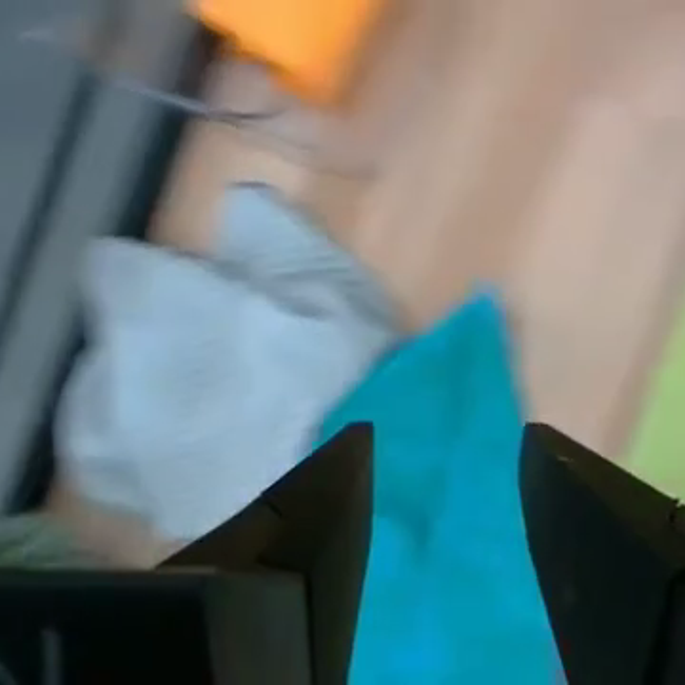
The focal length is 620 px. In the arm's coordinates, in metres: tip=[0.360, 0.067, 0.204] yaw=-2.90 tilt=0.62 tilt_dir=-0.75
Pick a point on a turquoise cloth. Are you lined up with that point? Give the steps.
Turquoise cloth: at (453, 626)
Spot straight below the gripper: (572, 451)
Error right in the image ≈ -0.059 m
Error up in the image ≈ -0.085 m
Image right, in the arm's axes = (cos(yaw), sin(yaw)) = (cos(-2.90), sin(-2.90)) = (-0.971, -0.239)
Image up, in the arm's axes = (-sin(yaw), cos(yaw)) = (0.239, -0.971)
Move = error right × image right + error up × image up = -0.059 × (-0.971, -0.239) + (-0.085) × (0.239, -0.971) = (0.037, 0.097) m
Target = tip + move = (0.360, 0.067) + (0.037, 0.097) = (0.397, 0.164) m
Distance to move = √(0.037² + 0.097²) = 0.104 m
Lined up (within 0.02 m)? 0.104 ≥ 0.02, so no
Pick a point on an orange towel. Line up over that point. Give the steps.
Orange towel: at (297, 35)
Spot straight below the gripper: (572, 451)
Error right in the image ≈ -0.129 m
Error up in the image ≈ 0.223 m
Image right, in the arm's axes = (cos(yaw), sin(yaw)) = (cos(-2.90), sin(-2.90)) = (-0.971, -0.239)
Image up, in the arm's axes = (-sin(yaw), cos(yaw)) = (0.239, -0.971)
Move = error right × image right + error up × image up = -0.129 × (-0.971, -0.239) + 0.223 × (0.239, -0.971) = (0.179, -0.186) m
Target = tip + move = (0.360, 0.067) + (0.179, -0.186) = (0.539, -0.119) m
Distance to move = √(0.179² + (-0.186)²) = 0.258 m
Lined up already (within 0.02 m)? 0.258 ≥ 0.02, so no
